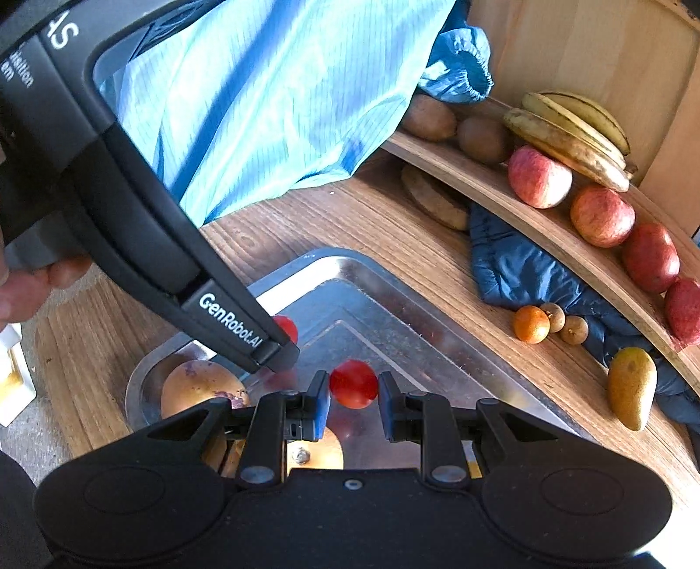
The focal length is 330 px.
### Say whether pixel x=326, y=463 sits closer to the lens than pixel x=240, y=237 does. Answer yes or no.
Yes.

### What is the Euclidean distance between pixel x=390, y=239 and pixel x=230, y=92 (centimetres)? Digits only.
19.9

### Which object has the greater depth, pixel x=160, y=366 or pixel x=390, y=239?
pixel x=390, y=239

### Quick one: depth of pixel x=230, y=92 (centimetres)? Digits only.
22.3

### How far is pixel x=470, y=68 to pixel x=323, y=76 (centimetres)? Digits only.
15.0

